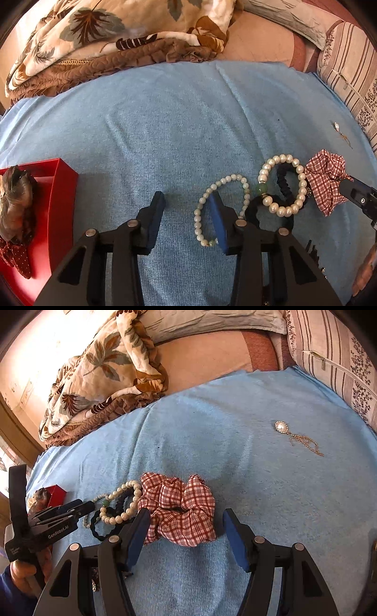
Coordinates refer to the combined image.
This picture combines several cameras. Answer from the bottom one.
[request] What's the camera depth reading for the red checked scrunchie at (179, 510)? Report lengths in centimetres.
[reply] The red checked scrunchie at (179, 510) appears at a camera distance of 13.7 cm.
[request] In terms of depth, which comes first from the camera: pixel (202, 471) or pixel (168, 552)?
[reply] Between pixel (202, 471) and pixel (168, 552), the one that comes first in depth is pixel (168, 552).
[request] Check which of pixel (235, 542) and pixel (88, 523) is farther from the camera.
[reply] Ranking pixel (235, 542) and pixel (88, 523) by depth, the farther comes out as pixel (88, 523).
